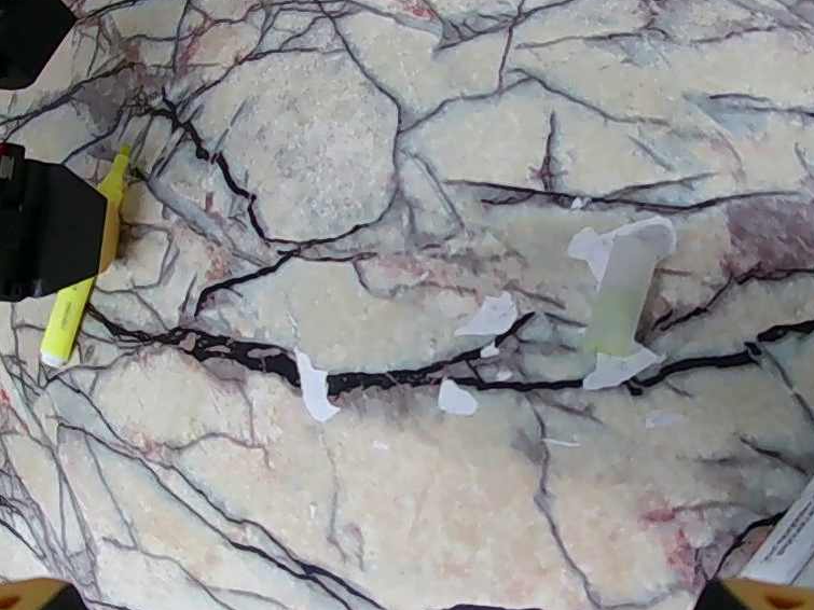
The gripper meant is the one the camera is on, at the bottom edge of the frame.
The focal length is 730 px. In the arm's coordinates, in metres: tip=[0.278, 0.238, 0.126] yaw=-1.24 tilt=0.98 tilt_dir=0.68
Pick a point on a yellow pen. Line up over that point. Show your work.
Yellow pen: pixel (50, 356)
Where the gripper would land: (603, 543)
Offset right in the image ≈ -0.262 m
Offset up in the image ≈ 0.084 m
Image right, in the arm's axes = (cos(yaw), sin(yaw)) = (cos(-1.24), sin(-1.24)) = (0.325, -0.946)
Image up, in the arm's axes = (-sin(yaw), cos(yaw)) = (0.946, 0.325)
Move = offset right · image right + offset up · image up = -0.262 · (0.325, -0.946) + 0.084 · (0.946, 0.325) = (-0.006, 0.275) m
Goal = tip + move = (0.278, 0.238) + (-0.006, 0.275) = (0.272, 0.513) m
Distance to move = √((-0.006)² + 0.275²) = 0.275 m
Lined up before moving (within 0.02 m)? 0.275 ≥ 0.02, so no
